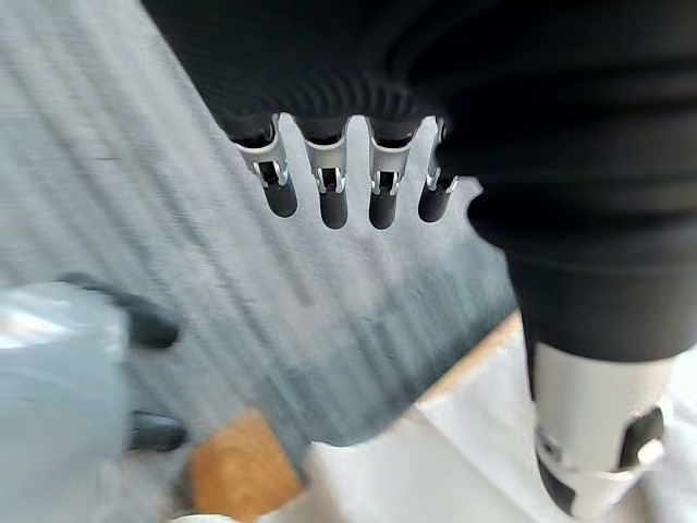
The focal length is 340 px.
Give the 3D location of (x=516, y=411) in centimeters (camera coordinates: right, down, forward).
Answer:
(18.8, 15.2, 40.0)

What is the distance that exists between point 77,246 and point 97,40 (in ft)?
0.979

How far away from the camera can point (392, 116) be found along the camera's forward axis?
7.6cm

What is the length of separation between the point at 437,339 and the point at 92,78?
77.7 cm

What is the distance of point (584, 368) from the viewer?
0.193ft

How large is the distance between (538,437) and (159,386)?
62.3 centimetres

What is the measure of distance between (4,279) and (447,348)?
80.0cm

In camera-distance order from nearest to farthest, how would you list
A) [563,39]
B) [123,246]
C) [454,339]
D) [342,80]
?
[563,39], [342,80], [123,246], [454,339]

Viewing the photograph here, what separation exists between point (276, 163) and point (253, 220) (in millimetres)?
493

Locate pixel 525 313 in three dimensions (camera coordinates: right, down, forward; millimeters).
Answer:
(32, 6, 65)

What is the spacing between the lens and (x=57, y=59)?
18.54 inches

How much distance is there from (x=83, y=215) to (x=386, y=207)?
526 mm

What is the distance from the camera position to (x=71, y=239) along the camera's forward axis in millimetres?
497

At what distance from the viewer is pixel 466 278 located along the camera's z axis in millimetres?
816

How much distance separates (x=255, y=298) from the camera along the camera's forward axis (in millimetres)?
617

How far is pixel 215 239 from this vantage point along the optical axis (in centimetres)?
58.1

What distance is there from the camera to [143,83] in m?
0.516

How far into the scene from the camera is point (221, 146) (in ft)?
1.878

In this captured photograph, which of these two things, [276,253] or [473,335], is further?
[473,335]

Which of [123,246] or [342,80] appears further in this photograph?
[123,246]

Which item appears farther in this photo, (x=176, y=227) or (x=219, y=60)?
(x=176, y=227)

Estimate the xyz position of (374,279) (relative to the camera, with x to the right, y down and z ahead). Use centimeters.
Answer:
(3.8, -0.3, 71.4)

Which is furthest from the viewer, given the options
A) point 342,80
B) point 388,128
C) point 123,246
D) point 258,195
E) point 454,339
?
point 454,339
